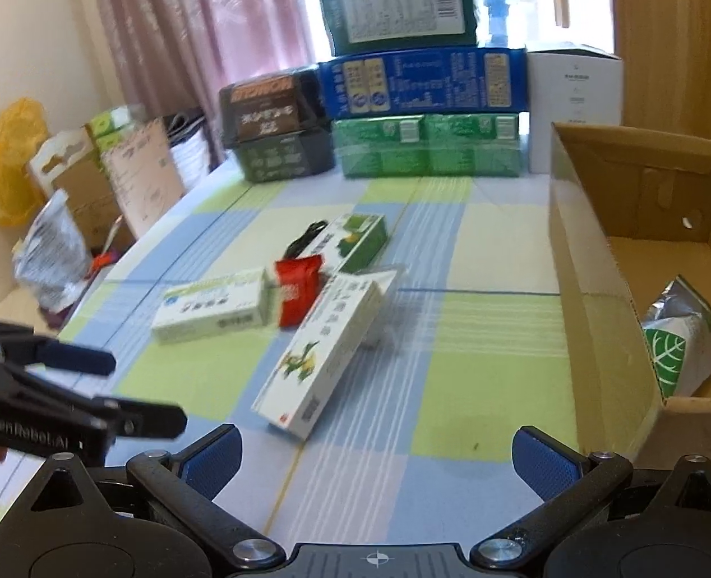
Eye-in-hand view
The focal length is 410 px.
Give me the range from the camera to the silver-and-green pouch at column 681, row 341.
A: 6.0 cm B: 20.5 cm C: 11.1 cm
B
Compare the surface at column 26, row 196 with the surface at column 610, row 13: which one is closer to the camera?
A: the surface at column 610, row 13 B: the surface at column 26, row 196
A
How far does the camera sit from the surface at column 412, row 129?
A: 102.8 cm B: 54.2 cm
B
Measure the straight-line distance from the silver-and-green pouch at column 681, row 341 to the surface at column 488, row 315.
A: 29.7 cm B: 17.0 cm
B
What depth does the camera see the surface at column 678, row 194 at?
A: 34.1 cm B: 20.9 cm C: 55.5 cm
A
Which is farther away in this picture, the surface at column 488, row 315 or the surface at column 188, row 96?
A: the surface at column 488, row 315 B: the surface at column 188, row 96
B
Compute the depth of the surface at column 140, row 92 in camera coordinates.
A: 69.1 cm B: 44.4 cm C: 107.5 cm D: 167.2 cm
D
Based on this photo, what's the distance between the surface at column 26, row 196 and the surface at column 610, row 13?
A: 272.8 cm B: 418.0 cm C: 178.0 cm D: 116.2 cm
C
